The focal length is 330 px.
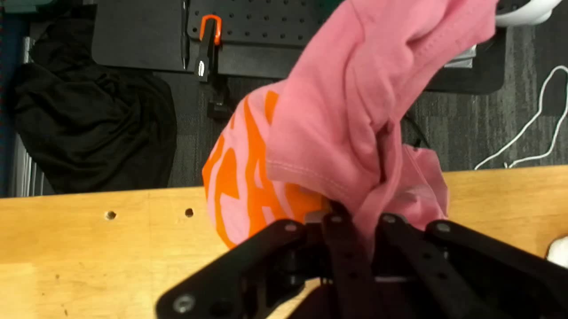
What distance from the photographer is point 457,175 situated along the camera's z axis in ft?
1.041

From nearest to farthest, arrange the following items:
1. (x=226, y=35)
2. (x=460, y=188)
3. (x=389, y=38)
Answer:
(x=389, y=38) < (x=460, y=188) < (x=226, y=35)

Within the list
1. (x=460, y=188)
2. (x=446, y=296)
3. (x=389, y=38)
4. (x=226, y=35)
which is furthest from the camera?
(x=226, y=35)

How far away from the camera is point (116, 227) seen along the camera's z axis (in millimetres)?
330

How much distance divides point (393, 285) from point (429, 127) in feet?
4.126

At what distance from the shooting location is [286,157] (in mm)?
137

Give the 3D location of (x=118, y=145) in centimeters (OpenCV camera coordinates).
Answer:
(-60.2, -5.6, 117.7)

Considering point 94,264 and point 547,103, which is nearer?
point 94,264

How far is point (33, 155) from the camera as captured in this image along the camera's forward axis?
1.154 metres

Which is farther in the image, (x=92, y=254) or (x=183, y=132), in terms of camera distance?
(x=183, y=132)

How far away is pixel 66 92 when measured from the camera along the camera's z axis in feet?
3.746

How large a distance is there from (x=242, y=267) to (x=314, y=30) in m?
0.434

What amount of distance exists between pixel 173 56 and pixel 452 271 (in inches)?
18.96

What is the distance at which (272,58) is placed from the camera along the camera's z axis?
0.477 meters

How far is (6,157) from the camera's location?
1.116 metres

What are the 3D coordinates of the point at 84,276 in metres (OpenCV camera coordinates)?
(-0.202, 0.116, 0.328)

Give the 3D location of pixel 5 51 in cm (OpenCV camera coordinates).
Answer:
(-96.4, -38.2, 112.5)

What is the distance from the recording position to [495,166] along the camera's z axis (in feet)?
4.004

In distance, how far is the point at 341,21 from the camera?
0.421 ft

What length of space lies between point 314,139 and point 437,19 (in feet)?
0.205

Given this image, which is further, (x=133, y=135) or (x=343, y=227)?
(x=133, y=135)

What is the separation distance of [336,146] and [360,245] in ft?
0.142

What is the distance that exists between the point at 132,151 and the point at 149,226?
96.4 centimetres
